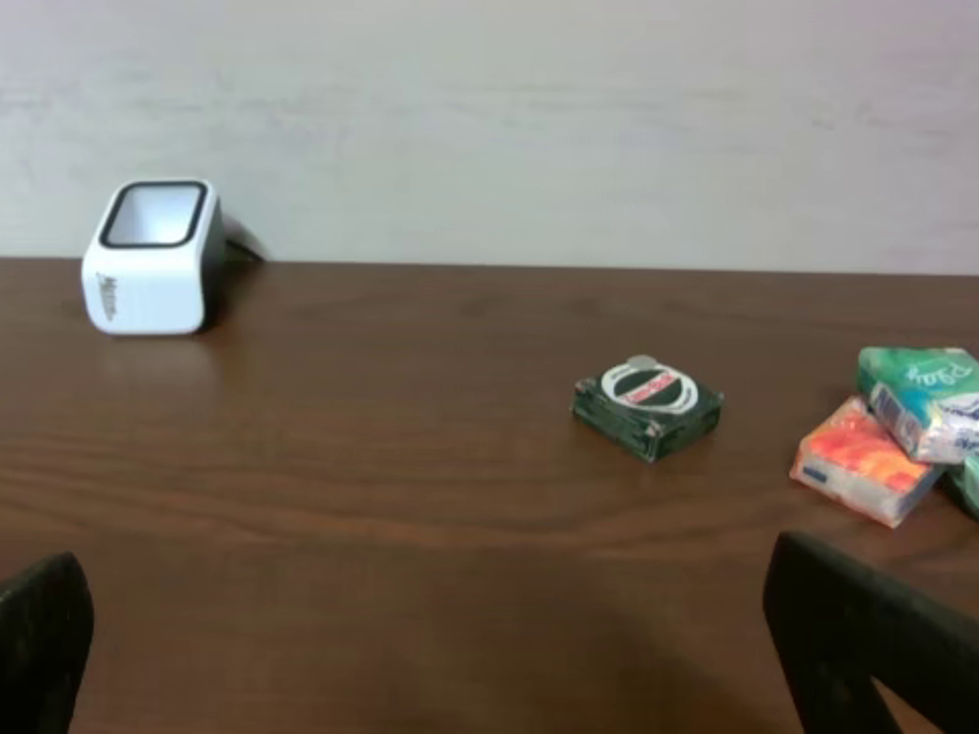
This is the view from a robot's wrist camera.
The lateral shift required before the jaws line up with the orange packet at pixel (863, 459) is twenty-three centimetres to the right.
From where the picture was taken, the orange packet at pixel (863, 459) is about thirty-three centimetres away.
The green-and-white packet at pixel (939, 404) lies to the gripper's right.
